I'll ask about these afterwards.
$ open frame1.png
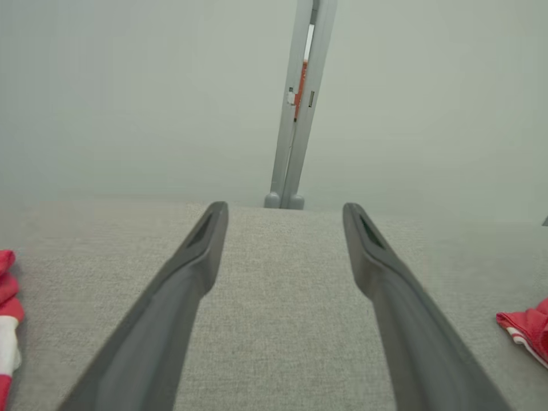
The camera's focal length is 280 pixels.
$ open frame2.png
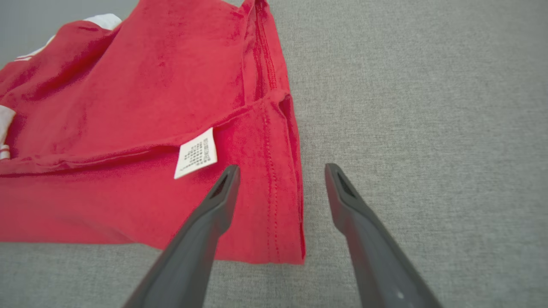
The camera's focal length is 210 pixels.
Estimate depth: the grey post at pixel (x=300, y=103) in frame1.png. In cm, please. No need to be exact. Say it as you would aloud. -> sixty-two centimetres
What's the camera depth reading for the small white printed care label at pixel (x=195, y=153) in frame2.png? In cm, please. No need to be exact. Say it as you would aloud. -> fourteen centimetres
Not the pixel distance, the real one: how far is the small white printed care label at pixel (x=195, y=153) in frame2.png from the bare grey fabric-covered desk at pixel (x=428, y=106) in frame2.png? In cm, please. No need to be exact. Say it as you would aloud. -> seventeen centimetres
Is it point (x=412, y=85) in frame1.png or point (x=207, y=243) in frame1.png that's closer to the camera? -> point (x=207, y=243) in frame1.png
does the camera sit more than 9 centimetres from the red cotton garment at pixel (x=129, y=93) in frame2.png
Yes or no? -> yes
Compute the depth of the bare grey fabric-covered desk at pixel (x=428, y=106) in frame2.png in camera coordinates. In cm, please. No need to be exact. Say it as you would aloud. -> fifteen centimetres
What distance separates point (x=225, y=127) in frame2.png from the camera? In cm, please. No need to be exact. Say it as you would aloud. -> sixteen centimetres
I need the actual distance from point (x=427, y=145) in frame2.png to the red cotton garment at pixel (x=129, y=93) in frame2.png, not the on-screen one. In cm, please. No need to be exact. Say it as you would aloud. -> twenty-five centimetres
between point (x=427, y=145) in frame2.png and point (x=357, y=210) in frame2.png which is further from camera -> point (x=427, y=145) in frame2.png
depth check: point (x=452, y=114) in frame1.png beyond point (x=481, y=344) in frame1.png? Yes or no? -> yes
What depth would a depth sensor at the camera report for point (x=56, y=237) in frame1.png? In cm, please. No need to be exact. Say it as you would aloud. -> twenty-eight centimetres
